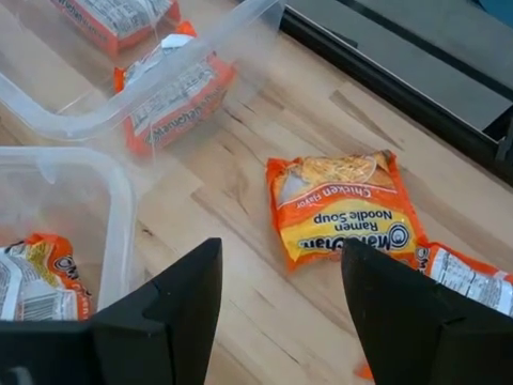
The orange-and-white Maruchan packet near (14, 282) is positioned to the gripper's left.
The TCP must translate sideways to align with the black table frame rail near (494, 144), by 25.3 cm to the right.
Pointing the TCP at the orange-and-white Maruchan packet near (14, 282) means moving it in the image down.
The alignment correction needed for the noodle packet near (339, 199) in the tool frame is 6.9 cm to the right and 5.5 cm down.
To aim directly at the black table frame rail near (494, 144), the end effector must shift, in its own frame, down.
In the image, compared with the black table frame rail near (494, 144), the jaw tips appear lower.
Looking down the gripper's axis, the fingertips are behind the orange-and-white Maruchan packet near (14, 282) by 8.8 cm.
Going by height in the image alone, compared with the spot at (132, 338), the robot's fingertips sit higher.
